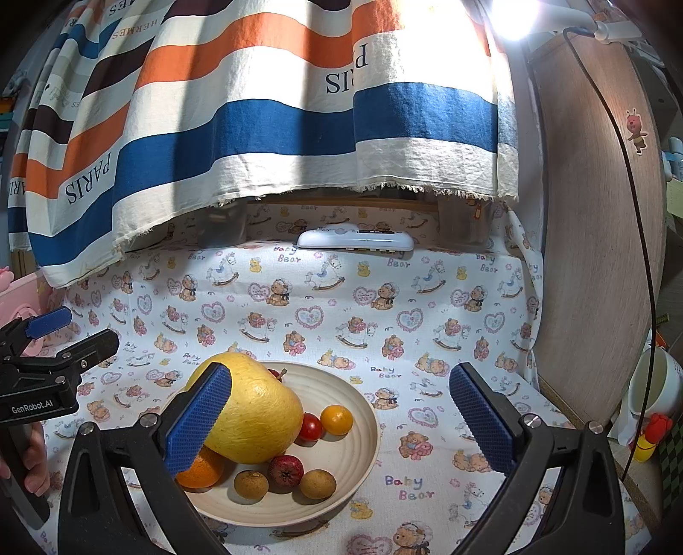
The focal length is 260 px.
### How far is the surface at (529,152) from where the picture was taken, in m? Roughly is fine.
0.29

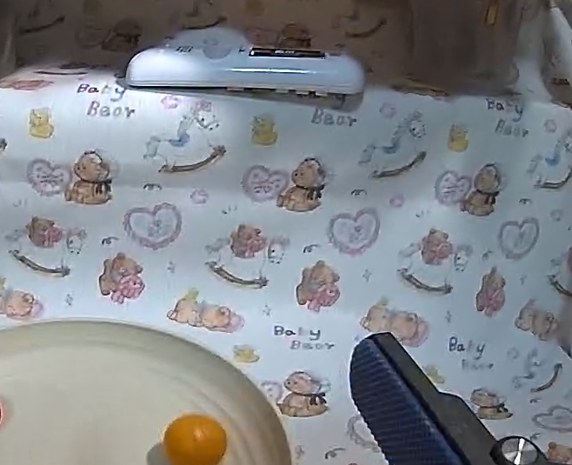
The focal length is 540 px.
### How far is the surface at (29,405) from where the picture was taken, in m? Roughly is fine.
0.24

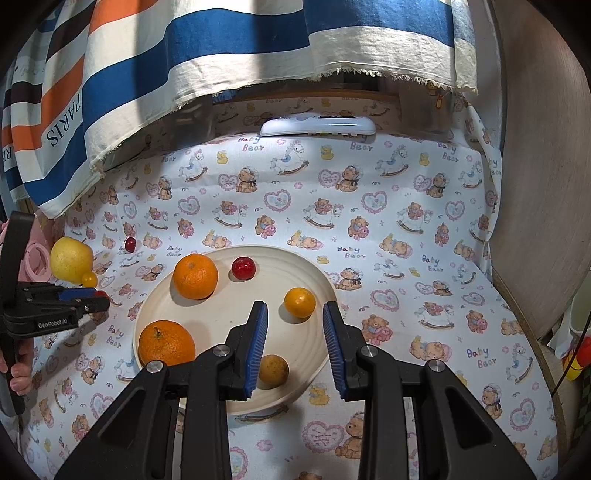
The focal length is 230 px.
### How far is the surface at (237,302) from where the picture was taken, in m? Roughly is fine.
0.22

